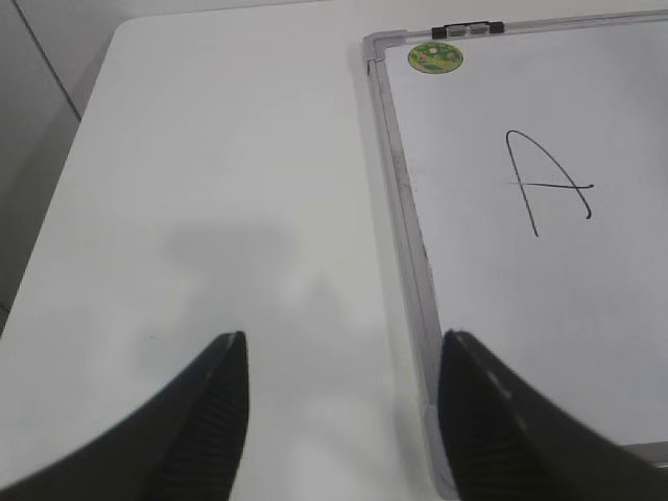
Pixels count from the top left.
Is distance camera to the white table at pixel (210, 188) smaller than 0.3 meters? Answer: No.
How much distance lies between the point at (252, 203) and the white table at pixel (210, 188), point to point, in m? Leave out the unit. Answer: 0.045
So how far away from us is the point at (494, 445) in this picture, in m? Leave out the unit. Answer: 0.085
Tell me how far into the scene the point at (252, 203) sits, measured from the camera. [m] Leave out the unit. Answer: 0.448
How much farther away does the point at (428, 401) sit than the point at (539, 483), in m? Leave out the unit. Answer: 0.260
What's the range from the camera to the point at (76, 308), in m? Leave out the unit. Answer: 0.393
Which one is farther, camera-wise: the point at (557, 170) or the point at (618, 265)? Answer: point at (557, 170)
